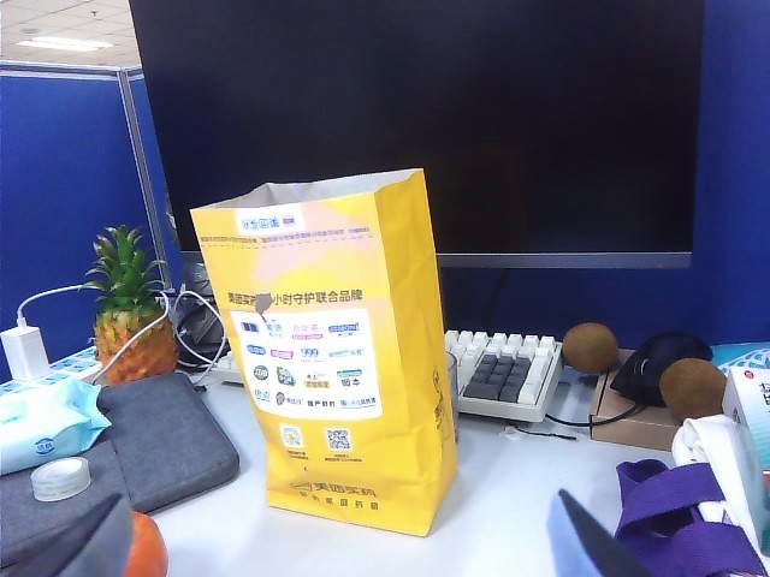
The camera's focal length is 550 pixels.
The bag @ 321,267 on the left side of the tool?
Yes
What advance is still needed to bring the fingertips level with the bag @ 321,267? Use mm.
About 263 millimeters.
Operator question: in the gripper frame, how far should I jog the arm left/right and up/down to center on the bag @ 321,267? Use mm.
45 millimeters left / 103 millimeters down.
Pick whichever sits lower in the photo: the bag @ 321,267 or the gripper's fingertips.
The gripper's fingertips.
